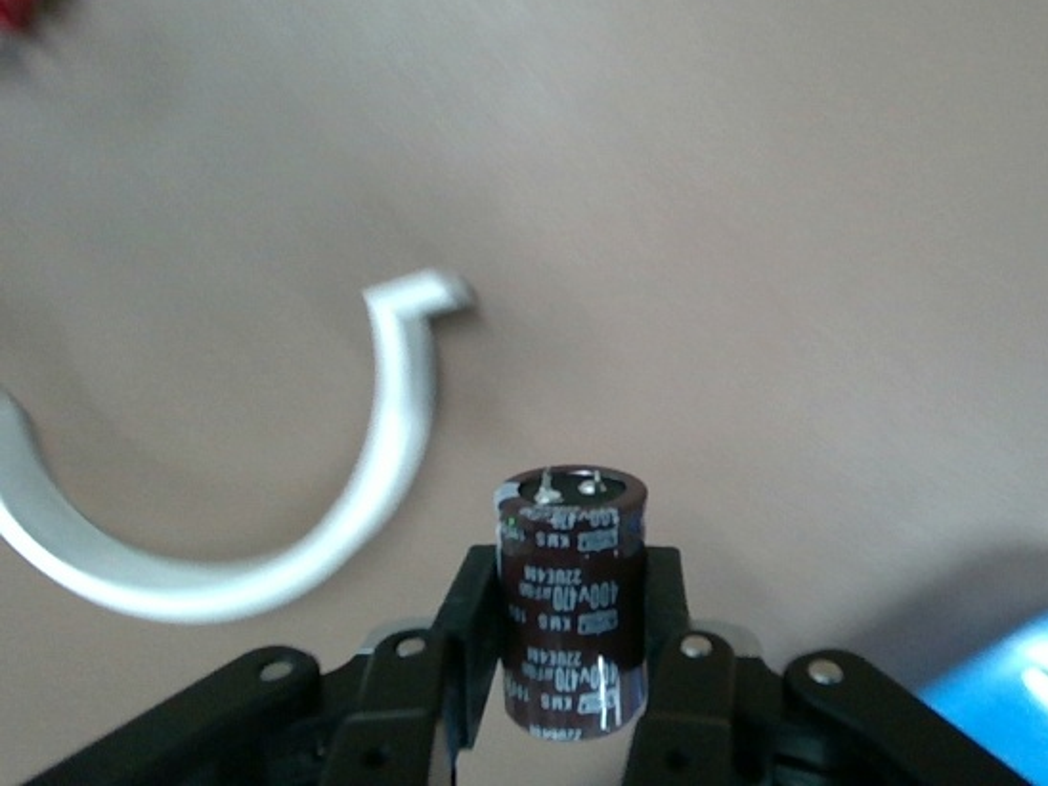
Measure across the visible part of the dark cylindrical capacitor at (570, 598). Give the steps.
Actual size ≈ 5.2 cm
Edges: (570, 465), (570, 739)
Apparent size = 739 - 465 = 274 px
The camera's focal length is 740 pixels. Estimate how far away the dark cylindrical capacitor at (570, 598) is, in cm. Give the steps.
Depth = focal length · actual size / apparent size = 740 · 5.2 / 274 = 14.0 cm
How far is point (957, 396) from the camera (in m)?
0.250
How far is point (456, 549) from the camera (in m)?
0.263
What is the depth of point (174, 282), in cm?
26.4
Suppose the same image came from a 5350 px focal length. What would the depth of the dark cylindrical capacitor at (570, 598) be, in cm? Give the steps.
Depth = focal length · actual size / apparent size = 5350 · 5.2 / 274 = 101.5 cm
